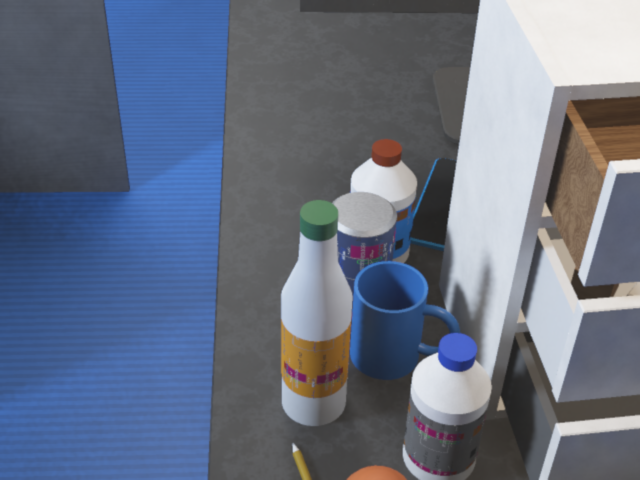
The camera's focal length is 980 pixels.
### For this image, is the camera closer to the surface at x=469, y=38 or not, when compared with the bottle at pixel x=446, y=411? Write 1 for yes and 0 for no.
0

### For this image, is the camera closer to the mug at pixel x=389, y=332 or not, when compared with the surface at x=590, y=65? Write 1 for yes and 0 for no.
0

### For this image, is the camera closer to the surface at x=151, y=109 or not, when compared with the surface at x=466, y=421? Write 1 for yes and 0 for no.
0

### For this image, is the camera closer to the surface at x=606, y=450 or not, when compared with the surface at x=630, y=402? Write 1 for yes and 0 for no.
1

